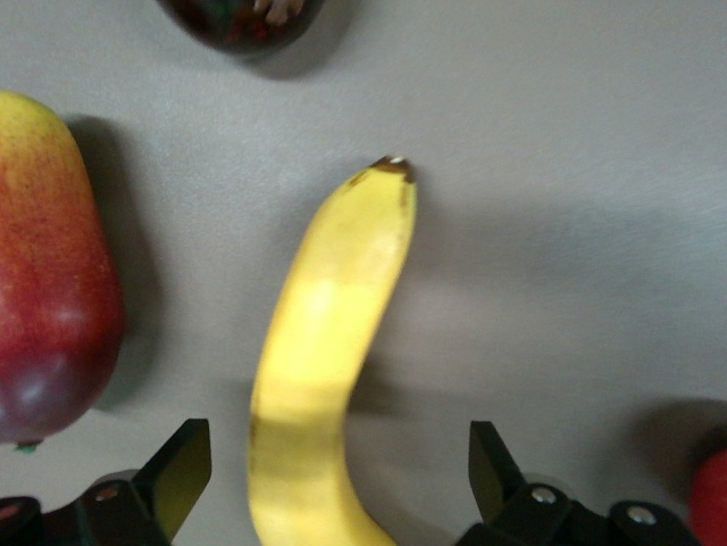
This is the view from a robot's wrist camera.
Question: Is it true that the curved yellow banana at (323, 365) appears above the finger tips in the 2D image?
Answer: yes

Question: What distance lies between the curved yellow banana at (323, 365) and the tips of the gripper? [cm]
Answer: 3.6 centimeters

